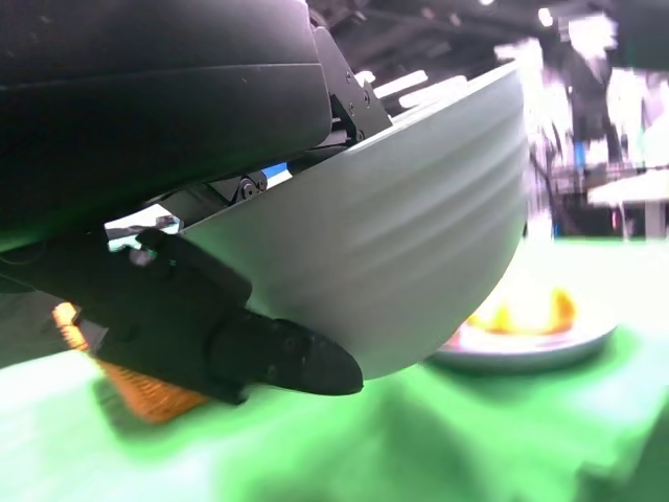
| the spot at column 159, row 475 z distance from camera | 246 millimetres. |
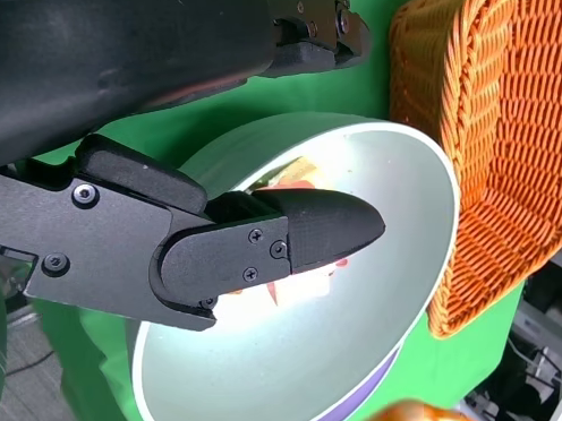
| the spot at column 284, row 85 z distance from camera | 263 millimetres. |
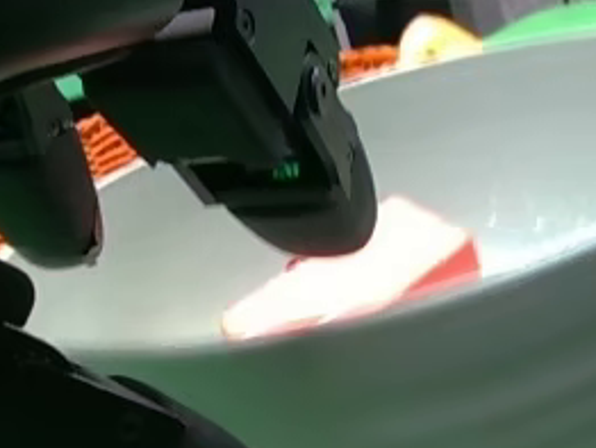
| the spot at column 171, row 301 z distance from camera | 293 millimetres. |
